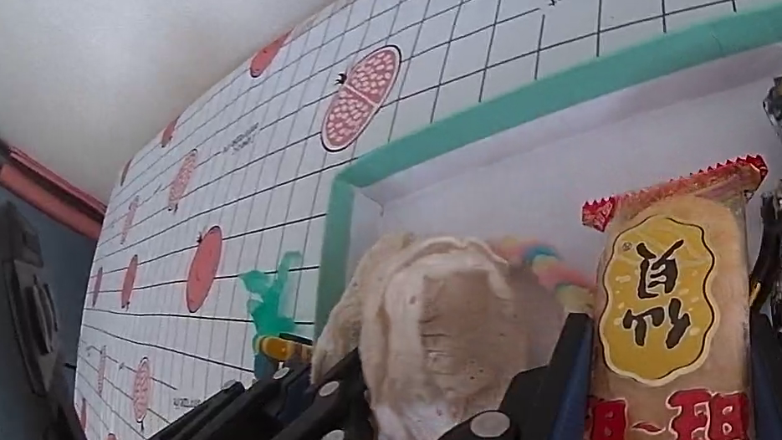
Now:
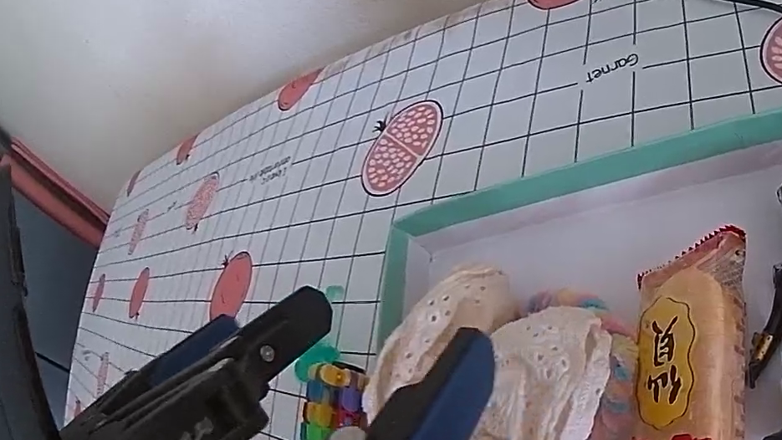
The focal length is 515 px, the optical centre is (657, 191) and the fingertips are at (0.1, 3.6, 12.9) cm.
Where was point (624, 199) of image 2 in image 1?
[586, 127]
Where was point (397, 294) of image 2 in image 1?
[340, 255]
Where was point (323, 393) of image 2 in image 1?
[267, 368]
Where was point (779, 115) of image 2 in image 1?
[765, 13]
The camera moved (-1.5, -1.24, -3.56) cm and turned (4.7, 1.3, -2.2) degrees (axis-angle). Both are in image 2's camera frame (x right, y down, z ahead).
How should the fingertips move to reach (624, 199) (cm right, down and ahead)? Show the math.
Same point in image 1: (586, 127)
Lens distortion: small
Corrected for the turn = (586, 127) rotated by (-4.7, -1.3, 2.2) degrees = (576, 167)
Disparity in x = 576 - 624 = -48 px
Pixels from centre = 576 - 657 = -81 px
Depth = (focal length * move right - pixels from centre * move ahead) / disparity = (515 * (-1.5) - (-81) * (-3.56)) / (-48) = (-772.5 - 288.36) / (-48) = -1060.86 / (-48) = 22.1 cm
Right of the camera = (x - centre x) * depth / focal length = (624 - 657) * 22.1 / 515 = -1.4 cm
Down from the camera = (y - centre y) * depth / focal length = (199 - 191) * 22.1 / 515 = 0.3 cm
Offset = (right, down, depth) - fingertips = (-1.4, 0.3, 22.1) - (0.1, 3.6, 12.9) = (-1.5, -3.3, 9.2) cm
Would closing now pinch that exact spot? no
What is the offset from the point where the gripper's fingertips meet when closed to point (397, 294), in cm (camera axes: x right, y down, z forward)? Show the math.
Same point in image 1: (340, 255)
Lens distortion: too large to triangulate
Depth by eye ≈ 20.6 cm
Right of the camera ≈ -11.6 cm
Down from the camera ≈ 4.6 cm
Offset = (right, down, depth) - fingertips = (-11.6, 4.6, 20.6) - (0.1, 3.6, 12.9) = (-11.7, 1.0, 7.7) cm
Would closing now pinch that exact spot? no
